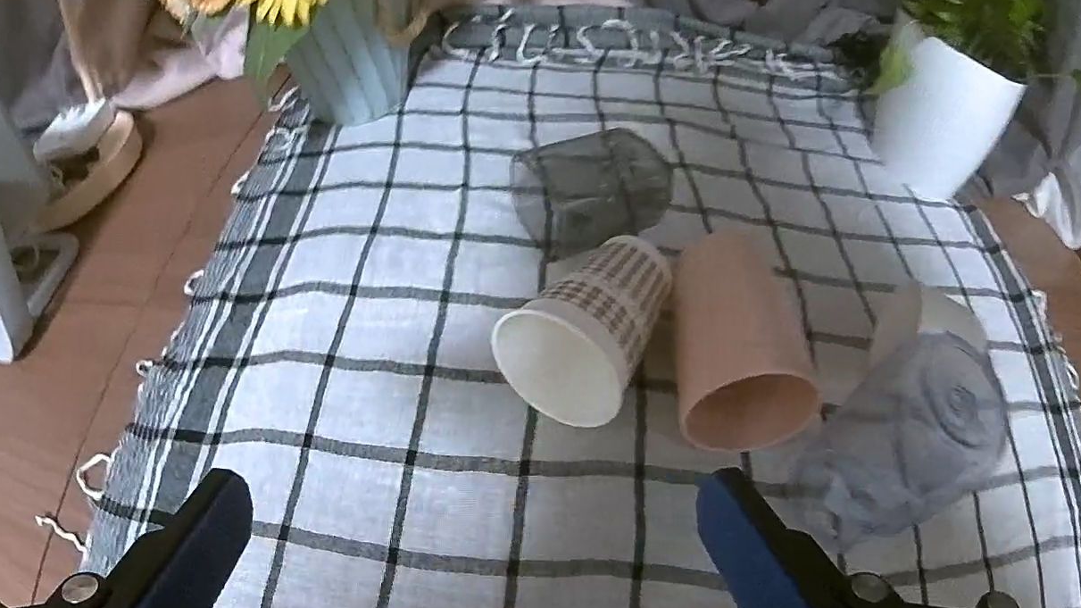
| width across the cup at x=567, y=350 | 5.9 cm |
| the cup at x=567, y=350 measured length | 10.3 cm |
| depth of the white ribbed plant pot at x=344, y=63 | 41.6 cm |
